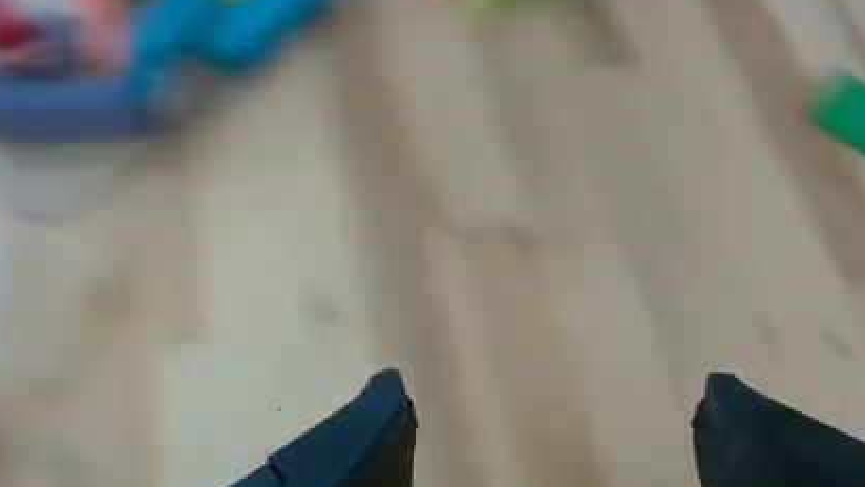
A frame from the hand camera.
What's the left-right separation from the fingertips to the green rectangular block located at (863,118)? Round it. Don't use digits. Right by eighteen centimetres
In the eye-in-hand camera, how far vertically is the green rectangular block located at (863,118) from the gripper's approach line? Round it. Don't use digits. Up by two centimetres
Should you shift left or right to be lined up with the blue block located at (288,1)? Left
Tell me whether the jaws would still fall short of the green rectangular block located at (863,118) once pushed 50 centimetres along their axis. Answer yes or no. No
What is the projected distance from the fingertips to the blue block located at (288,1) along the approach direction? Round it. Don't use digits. Twenty-nine centimetres
